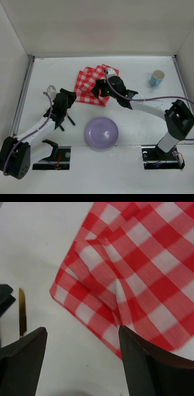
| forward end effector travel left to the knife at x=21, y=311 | 6.2 in. |
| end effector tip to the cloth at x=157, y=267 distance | 7.0 in. |
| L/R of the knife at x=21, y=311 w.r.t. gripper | Left. |
